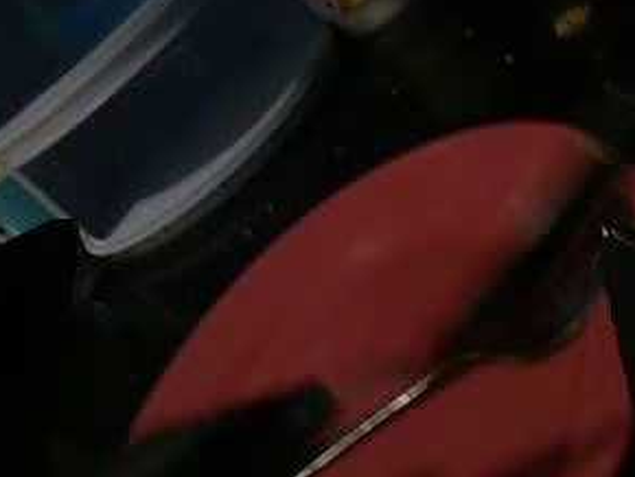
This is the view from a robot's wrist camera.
[INFO] the point at [379, 353] depth: 309 mm
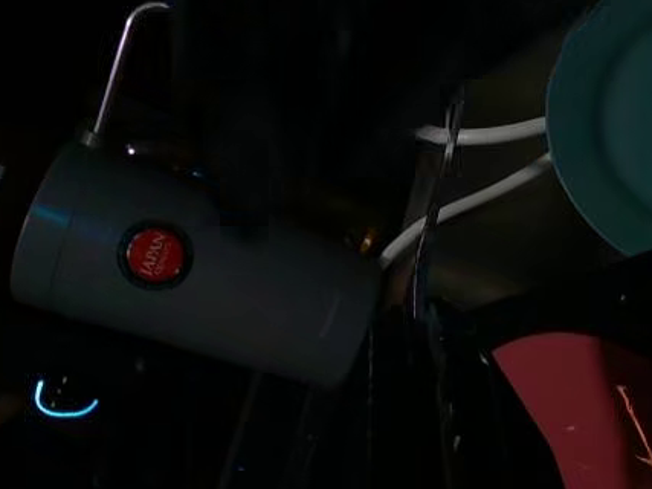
[INFO] the point at [599, 22] depth: 352 mm
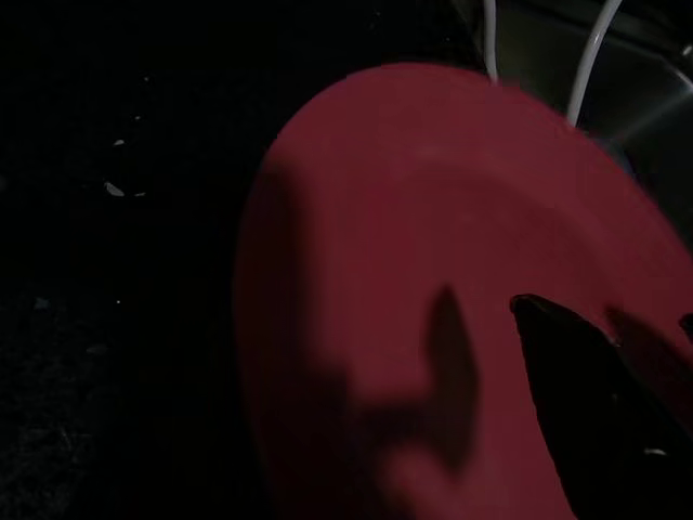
[INFO] the point at [590, 189] depth: 190 mm
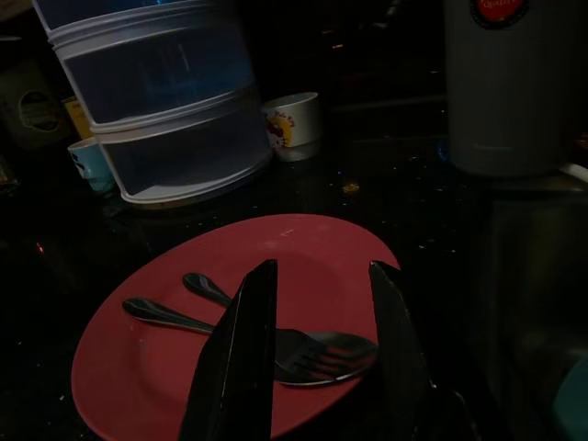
[INFO] the point at [322, 286] depth: 269 mm
